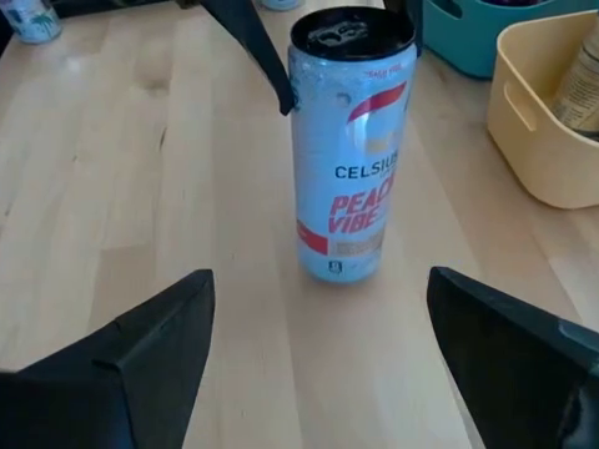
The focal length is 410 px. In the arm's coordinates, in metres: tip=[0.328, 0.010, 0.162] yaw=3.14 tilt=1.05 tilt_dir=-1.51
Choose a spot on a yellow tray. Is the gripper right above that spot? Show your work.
Yellow tray: at (569, 170)
Going straight down, the gripper lands at: (338, 432)
Gap right in the picture ≈ 0.167 m
Gap up in the picture ≈ 0.143 m
Picture right, in the arm's axes = (cos(yaw), sin(yaw)) = (cos(3.14), sin(3.14)) = (-1.000, 0.002)
Picture up, in the arm's axes = (-sin(yaw), cos(yaw)) = (-0.002, -1.000)
Move = gap right * picture right + gap up * picture up = 0.167 * (-1.000, 0.002) + 0.143 * (-0.002, -1.000) = (-0.167, -0.143) m
New position = tip + move = (0.328, 0.010) + (-0.167, -0.143) = (0.161, -0.133) m
Length of the move = sqrt((-0.167)^2 + (-0.143)^2) = 0.220 m
Lined up (within 0.02 m)? 0.220 >= 0.02, so no
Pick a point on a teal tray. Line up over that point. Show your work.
Teal tray: at (464, 23)
Going straight down, the gripper lands at: (338, 432)
Gap right in the picture ≈ 0.142 m
Gap up in the picture ≈ 0.320 m
Picture right, in the arm's axes = (cos(yaw), sin(yaw)) = (cos(3.14), sin(3.14)) = (-1.000, 0.002)
Picture up, in the arm's axes = (-sin(yaw), cos(yaw)) = (-0.002, -1.000)
Move = gap right * picture right + gap up * picture up = 0.142 * (-1.000, 0.002) + 0.320 * (-0.002, -1.000) = (-0.143, -0.320) m
New position = tip + move = (0.328, 0.010) + (-0.143, -0.320) = (0.185, -0.310) m
Length of the move = sqrt((-0.143)^2 + (-0.320)^2) = 0.350 m
Lined up to begin with (within 0.02 m)? 0.350 >= 0.02, so no
